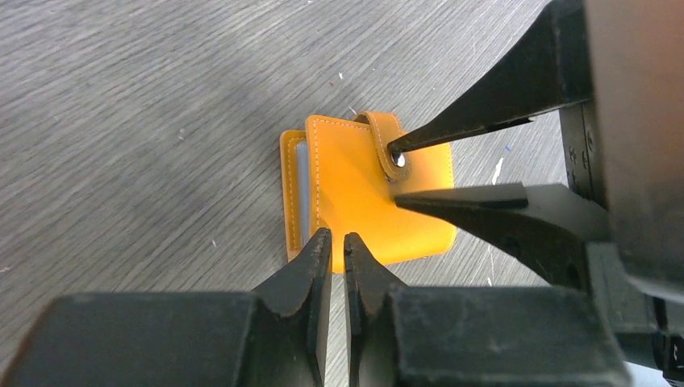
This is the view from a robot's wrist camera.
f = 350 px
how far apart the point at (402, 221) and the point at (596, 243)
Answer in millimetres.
113 millimetres
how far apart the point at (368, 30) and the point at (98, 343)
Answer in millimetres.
216 millimetres
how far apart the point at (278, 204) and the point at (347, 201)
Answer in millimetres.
33 millimetres
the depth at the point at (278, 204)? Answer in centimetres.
16.9 centimetres
